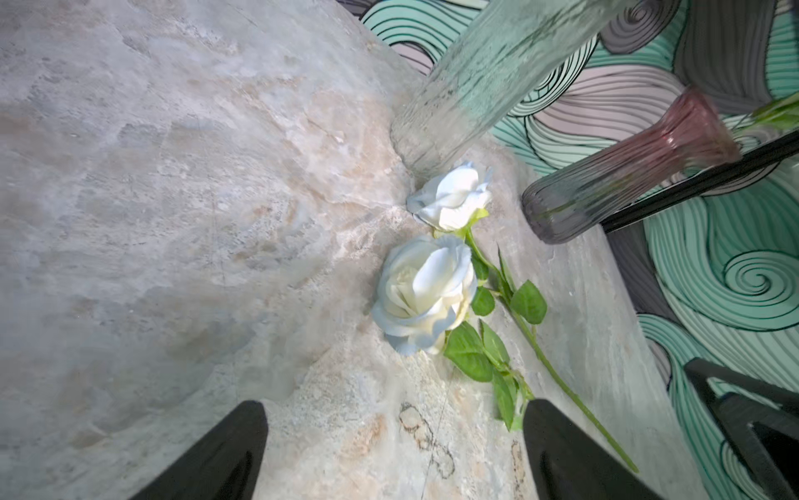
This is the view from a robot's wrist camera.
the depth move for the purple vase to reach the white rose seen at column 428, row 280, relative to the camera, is closer
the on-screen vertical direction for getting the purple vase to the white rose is down
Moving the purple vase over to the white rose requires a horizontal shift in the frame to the left.
